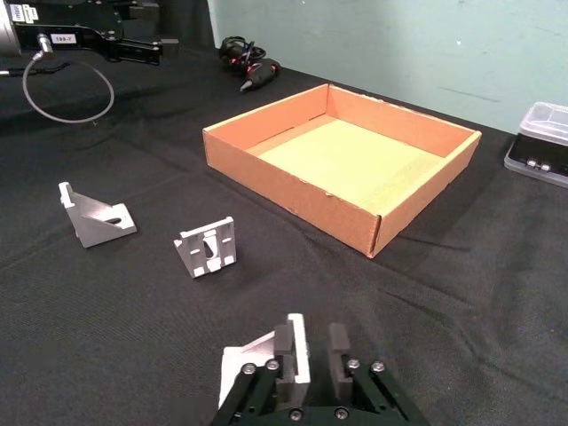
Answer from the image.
**please estimate depth for the spot at <282, 275>
Reply in plain English.**
Close to 24.6 cm.

**From the camera, how far is the spot at <287, 122>? Reply in plain English.**
Approximately 42.6 cm.

**please estimate depth for the spot at <427, 35>
Reply in plain English.**
70.9 cm, roughly.

**Can you tell how far the spot at <71, 355> is from the camera? Reply in plain English.**
The depth is 19.4 cm.

**For the log: distance between the spot at <71, 355> and the spot at <315, 398>? Reply in plain English.**
Looks like 13.7 cm.

**Camera distance of the spot at <495, 320>? Reply in plain English.**
22.3 cm from the camera.

